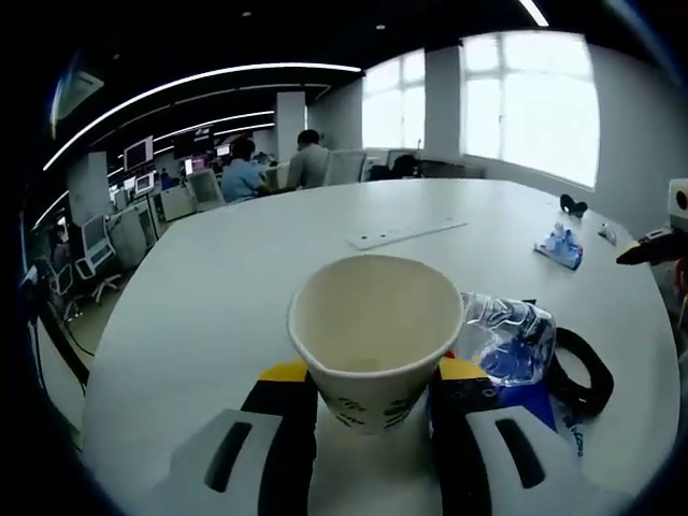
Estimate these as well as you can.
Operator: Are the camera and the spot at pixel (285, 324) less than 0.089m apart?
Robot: no
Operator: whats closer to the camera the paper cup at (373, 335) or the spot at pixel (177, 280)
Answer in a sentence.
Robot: The paper cup at (373, 335) is closer to the camera.
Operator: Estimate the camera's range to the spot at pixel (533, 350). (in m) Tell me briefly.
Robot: Approximately 0.120m.
